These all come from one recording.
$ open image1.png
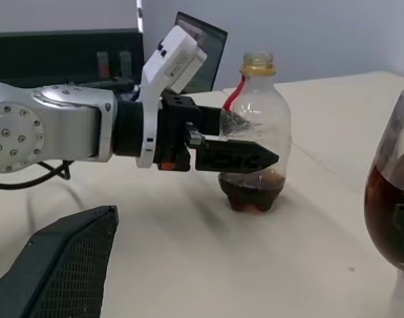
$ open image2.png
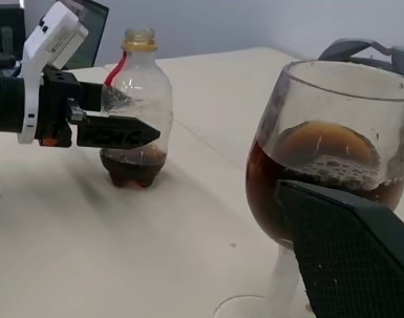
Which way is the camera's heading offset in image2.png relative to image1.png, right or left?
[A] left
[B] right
[B]
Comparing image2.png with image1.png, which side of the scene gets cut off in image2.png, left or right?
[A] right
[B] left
[B]
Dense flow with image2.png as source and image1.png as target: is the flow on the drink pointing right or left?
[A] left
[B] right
[B]
